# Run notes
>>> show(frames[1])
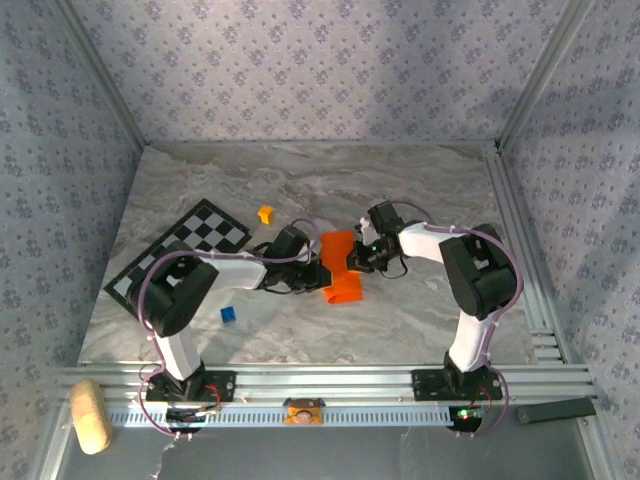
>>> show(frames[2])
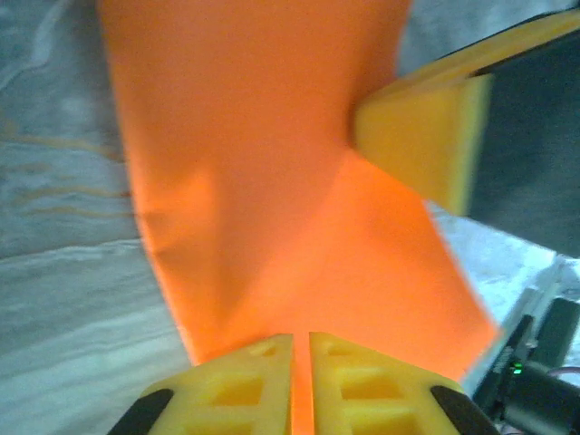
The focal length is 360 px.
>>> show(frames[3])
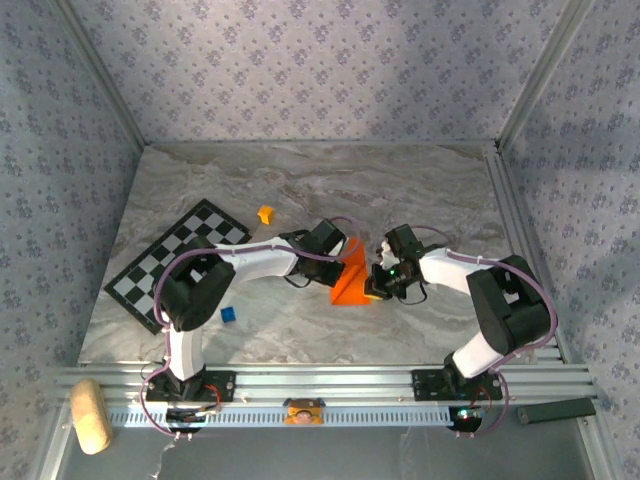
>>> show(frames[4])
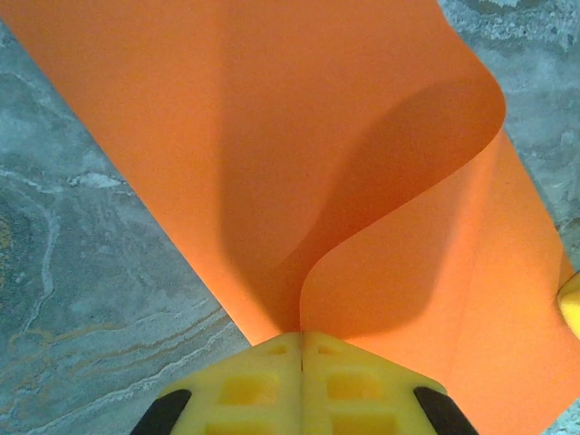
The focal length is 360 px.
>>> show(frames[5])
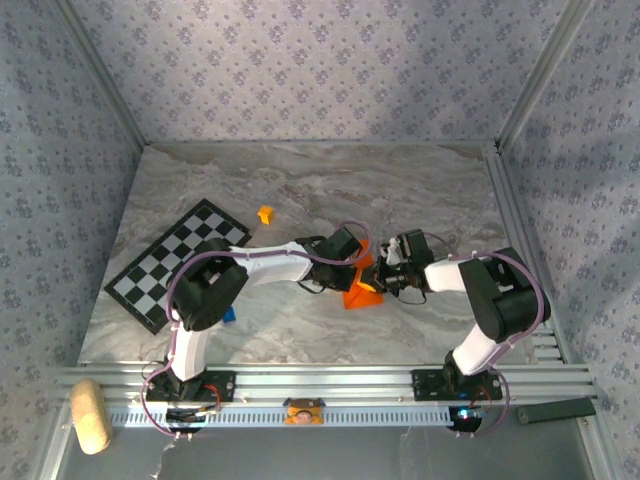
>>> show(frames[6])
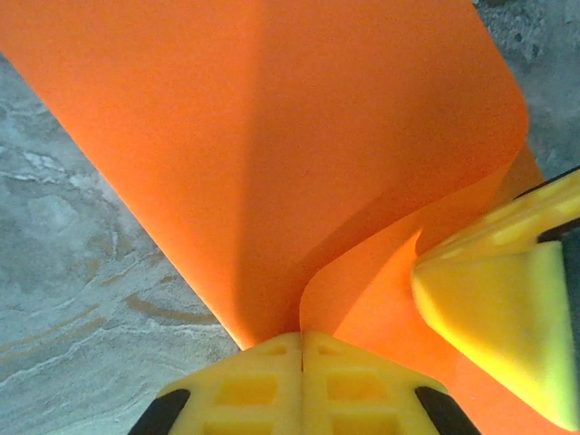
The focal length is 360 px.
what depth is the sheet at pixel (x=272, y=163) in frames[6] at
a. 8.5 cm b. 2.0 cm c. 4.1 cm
a. 8.5 cm
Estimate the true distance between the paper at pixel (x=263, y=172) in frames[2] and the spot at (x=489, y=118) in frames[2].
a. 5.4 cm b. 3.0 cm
a. 5.4 cm
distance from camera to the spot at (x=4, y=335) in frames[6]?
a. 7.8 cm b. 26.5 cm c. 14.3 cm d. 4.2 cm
a. 7.8 cm
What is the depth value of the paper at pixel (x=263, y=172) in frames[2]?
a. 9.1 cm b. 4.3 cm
a. 9.1 cm
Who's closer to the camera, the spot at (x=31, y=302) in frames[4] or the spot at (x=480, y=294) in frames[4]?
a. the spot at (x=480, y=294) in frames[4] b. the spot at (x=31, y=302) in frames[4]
b. the spot at (x=31, y=302) in frames[4]
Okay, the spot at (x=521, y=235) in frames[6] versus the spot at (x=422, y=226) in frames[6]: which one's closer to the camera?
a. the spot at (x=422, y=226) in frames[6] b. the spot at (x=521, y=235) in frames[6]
b. the spot at (x=521, y=235) in frames[6]
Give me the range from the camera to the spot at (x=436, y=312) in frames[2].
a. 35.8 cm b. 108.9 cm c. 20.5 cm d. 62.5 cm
c. 20.5 cm
